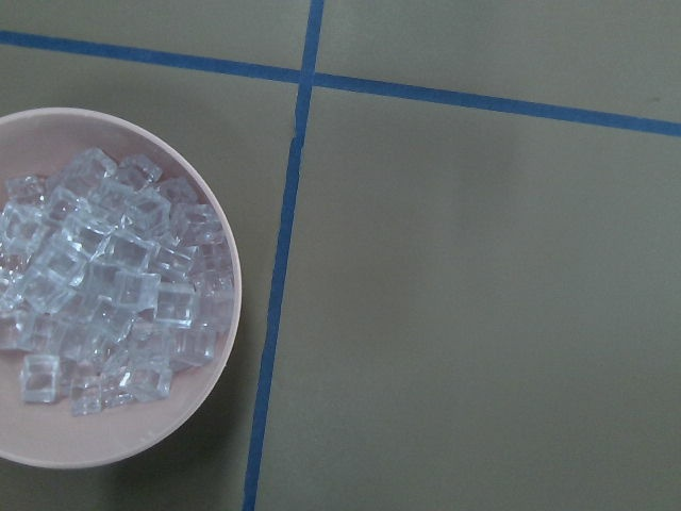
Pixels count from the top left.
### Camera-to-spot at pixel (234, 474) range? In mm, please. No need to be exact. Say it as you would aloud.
Three hundred seventy-six millimetres.

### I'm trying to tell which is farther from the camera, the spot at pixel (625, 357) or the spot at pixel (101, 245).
The spot at pixel (625, 357).

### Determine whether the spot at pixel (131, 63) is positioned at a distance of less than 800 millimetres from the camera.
Yes.

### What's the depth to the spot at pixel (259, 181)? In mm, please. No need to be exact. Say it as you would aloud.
Three hundred seventy millimetres.

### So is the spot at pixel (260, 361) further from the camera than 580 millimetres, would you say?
No.

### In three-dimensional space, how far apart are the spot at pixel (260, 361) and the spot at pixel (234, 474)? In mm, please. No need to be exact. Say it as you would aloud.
Eighty-nine millimetres.

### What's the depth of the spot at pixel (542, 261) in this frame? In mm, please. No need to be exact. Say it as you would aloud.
Three hundred seventy-two millimetres.

